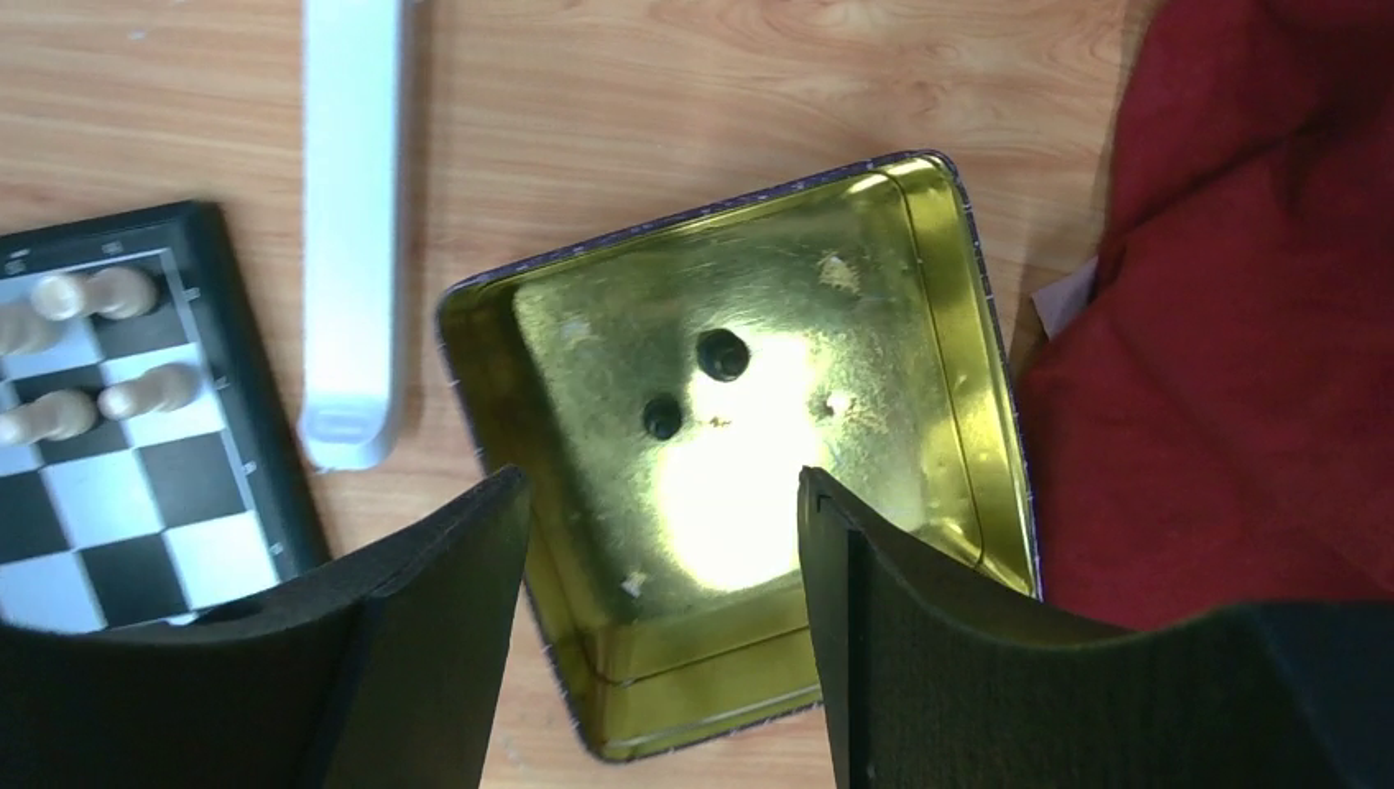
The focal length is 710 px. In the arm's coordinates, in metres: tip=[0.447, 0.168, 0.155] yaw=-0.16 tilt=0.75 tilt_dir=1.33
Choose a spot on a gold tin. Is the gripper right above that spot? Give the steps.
Gold tin: pixel (826, 267)
Spot straight below the gripper: (652, 404)
Gap right in the picture ≈ 0.065 m
Gap up in the picture ≈ 0.051 m
Picture right, in the arm's axes = (cos(yaw), sin(yaw)) = (cos(-0.16), sin(-0.16)) = (0.987, -0.159)
Picture up, in the arm's axes = (-sin(yaw), cos(yaw)) = (0.159, 0.987)
Move = gap right × picture right + gap up × picture up = 0.065 × (0.987, -0.159) + 0.051 × (0.159, 0.987) = (0.072, 0.040) m
Goal = tip + move = (0.447, 0.168) + (0.072, 0.040) = (0.519, 0.208) m
Length of the move = √(0.072² + 0.040²) = 0.082 m
Lined up (within 0.02 m)? 0.082 ≥ 0.02, so no
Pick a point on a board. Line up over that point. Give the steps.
Board: pixel (156, 510)
Spot straight below the gripper: (652, 404)
Gap right in the picture ≈ -0.178 m
Gap up in the picture ≈ -0.037 m
Picture right, in the arm's axes = (cos(yaw), sin(yaw)) = (cos(-0.16), sin(-0.16)) = (0.987, -0.159)
Picture up, in the arm's axes = (-sin(yaw), cos(yaw)) = (0.159, 0.987)
Move = gap right × picture right + gap up × picture up = -0.178 × (0.987, -0.159) + (-0.037) × (0.159, 0.987) = (-0.182, -0.008) m
Goal = tip + move = (0.447, 0.168) + (-0.182, -0.008) = (0.265, 0.160) m
Length of the move = √((-0.182)² + (-0.008)²) = 0.182 m
Lined up to begin with (within 0.02 m)? 0.182 ≥ 0.02, so no
